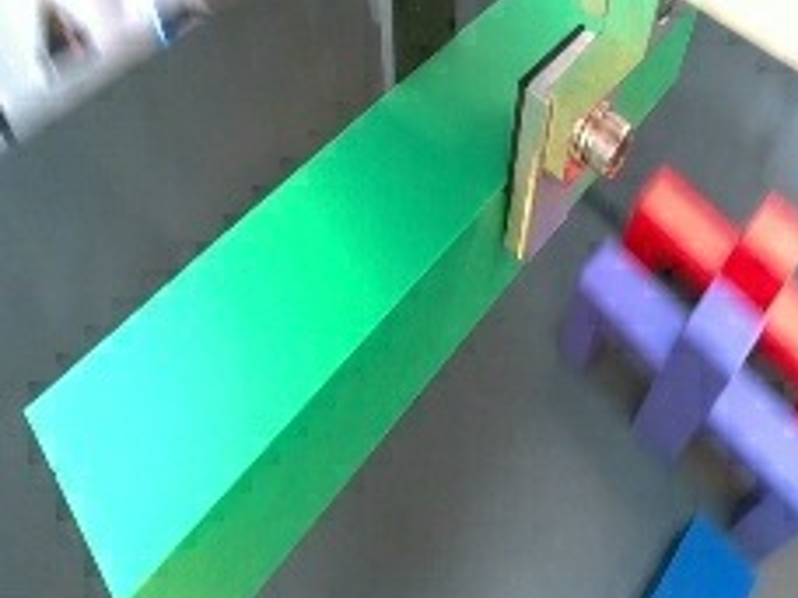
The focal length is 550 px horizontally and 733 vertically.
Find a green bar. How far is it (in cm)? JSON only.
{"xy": [204, 438], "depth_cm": 11.2}
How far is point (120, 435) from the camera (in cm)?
11.1
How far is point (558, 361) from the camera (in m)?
0.39
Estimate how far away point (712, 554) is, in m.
0.29
